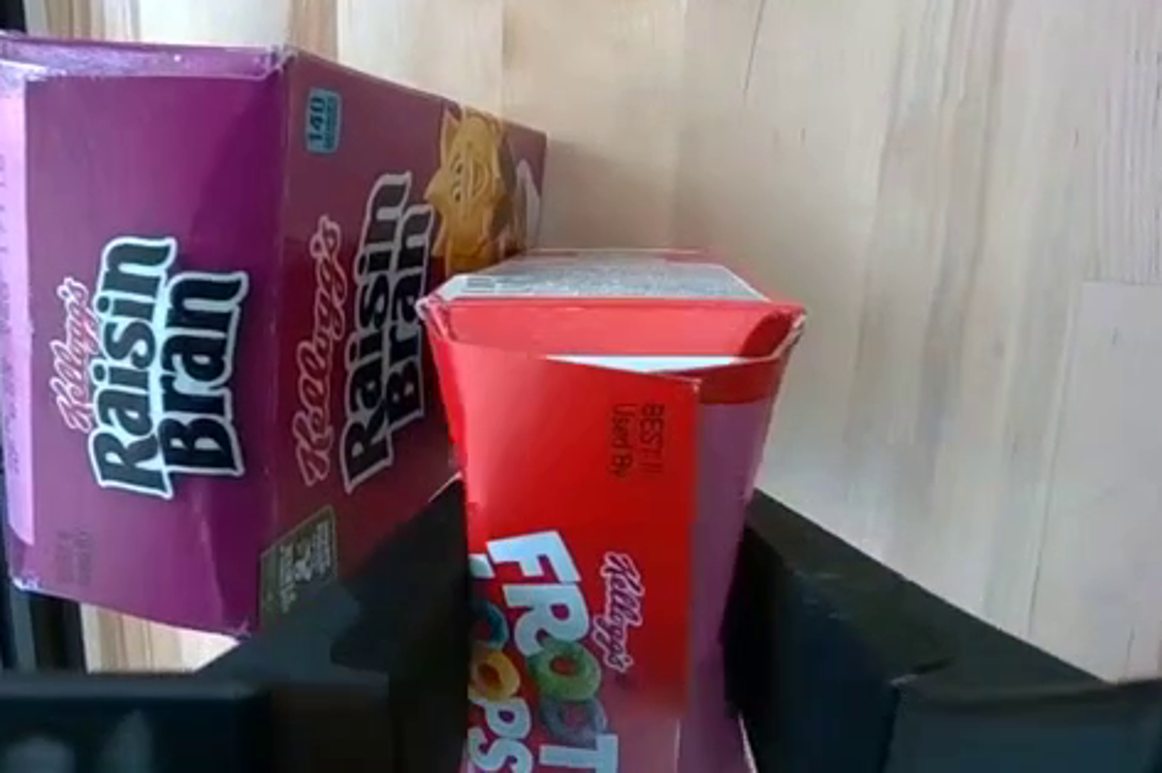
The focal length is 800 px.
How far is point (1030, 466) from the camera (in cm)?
18.8
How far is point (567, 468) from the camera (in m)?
0.080
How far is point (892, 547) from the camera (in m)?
0.200
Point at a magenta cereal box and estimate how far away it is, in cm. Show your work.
Location: (240, 193)
Edges: (231, 631), (262, 51)
Span in pixels = sqrt((262 - 231)^2 + (631 - 51)^2) = 581 px
Actual span ≈ 6.8 cm
Distance = focal length * actual span / span in pixels = 800 * 6.8 / 581 = 9.4 cm
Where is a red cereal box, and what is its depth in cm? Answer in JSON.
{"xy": [611, 350], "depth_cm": 7.9}
